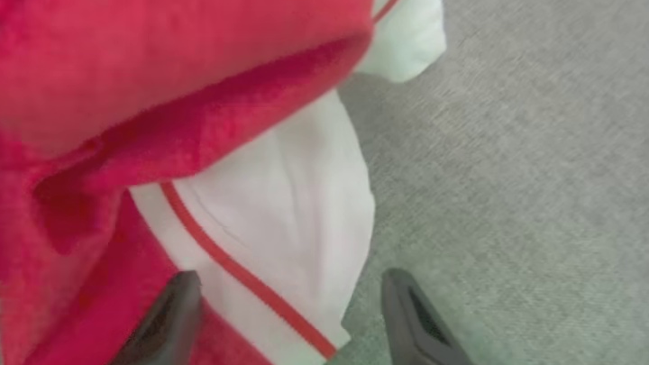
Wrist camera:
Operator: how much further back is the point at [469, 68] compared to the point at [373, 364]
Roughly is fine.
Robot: By about 57 millimeters.
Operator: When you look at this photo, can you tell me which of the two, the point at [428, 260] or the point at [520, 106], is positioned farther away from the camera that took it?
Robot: I'd go with the point at [520, 106].
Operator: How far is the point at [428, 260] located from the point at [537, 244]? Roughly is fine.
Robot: Somewhere around 37 millimeters.
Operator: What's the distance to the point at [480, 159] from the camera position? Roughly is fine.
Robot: 158 millimeters from the camera.
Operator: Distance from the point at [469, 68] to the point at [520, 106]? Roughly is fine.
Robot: I get 23 millimeters.
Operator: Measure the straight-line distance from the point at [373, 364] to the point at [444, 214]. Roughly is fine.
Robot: 53 millimeters or so.
